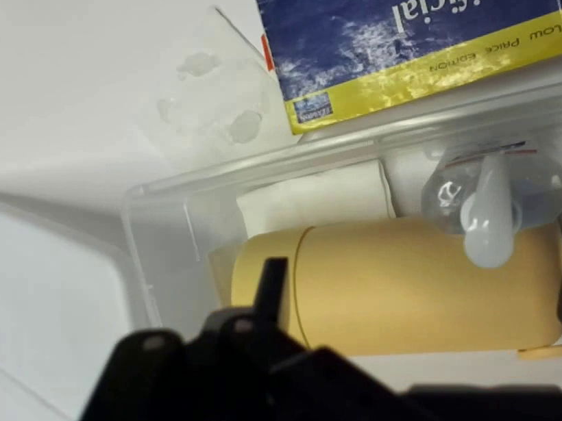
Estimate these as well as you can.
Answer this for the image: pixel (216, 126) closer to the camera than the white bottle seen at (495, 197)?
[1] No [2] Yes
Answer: [1]
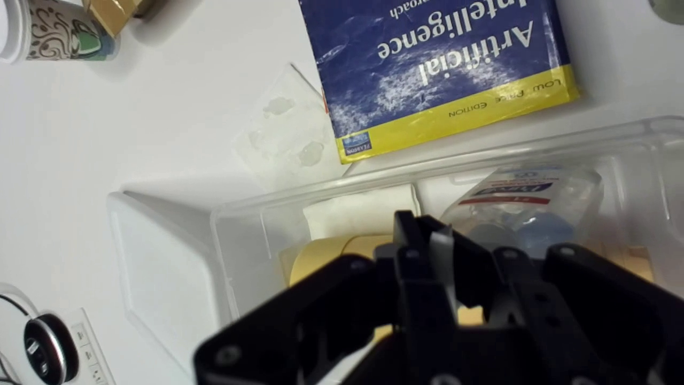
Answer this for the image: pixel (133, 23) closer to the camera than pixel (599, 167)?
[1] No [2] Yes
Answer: [1]
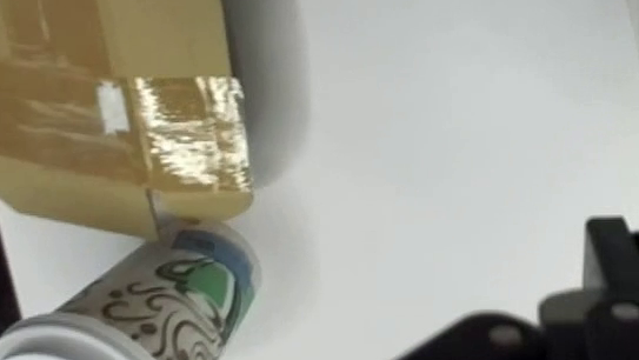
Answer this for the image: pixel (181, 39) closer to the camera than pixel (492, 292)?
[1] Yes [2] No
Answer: [1]
